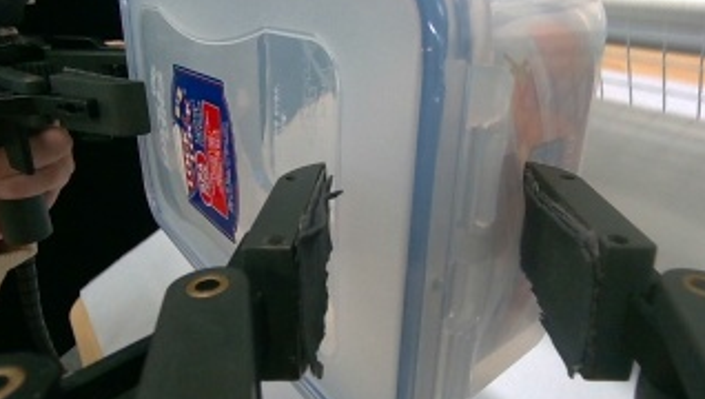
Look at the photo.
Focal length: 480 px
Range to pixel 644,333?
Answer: Maybe 6.7 centimetres.
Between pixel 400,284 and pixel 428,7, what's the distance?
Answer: Estimated: 5.3 centimetres.
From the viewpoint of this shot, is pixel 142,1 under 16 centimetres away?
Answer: no
